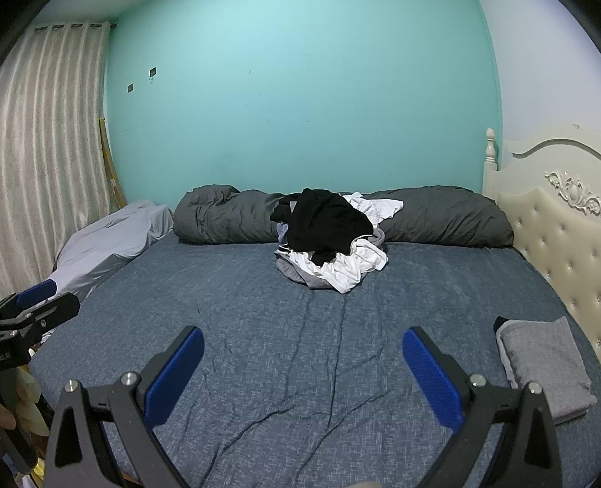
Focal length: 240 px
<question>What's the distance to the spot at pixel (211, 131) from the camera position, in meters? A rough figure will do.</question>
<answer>1.34 meters</answer>
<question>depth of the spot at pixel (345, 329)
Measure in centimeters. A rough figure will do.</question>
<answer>62 centimeters</answer>
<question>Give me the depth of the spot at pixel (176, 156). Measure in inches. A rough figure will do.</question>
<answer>57 inches</answer>
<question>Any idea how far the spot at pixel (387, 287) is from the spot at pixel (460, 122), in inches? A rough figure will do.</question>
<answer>43 inches</answer>
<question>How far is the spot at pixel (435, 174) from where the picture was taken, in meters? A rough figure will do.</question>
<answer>1.19 meters</answer>
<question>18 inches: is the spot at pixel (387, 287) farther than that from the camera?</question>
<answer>yes</answer>
